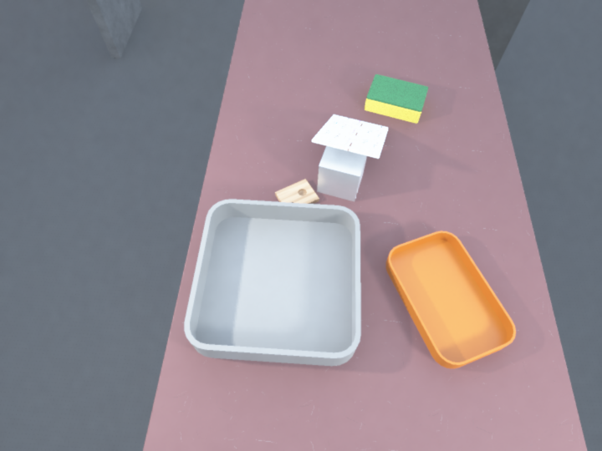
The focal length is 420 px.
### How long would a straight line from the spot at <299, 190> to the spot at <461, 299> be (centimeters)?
32.4

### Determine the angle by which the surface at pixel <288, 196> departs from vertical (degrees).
90

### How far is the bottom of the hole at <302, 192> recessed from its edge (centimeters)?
0.6

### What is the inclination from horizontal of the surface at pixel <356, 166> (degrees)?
0

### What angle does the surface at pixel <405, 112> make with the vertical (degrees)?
1

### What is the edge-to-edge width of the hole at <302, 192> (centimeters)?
1.6

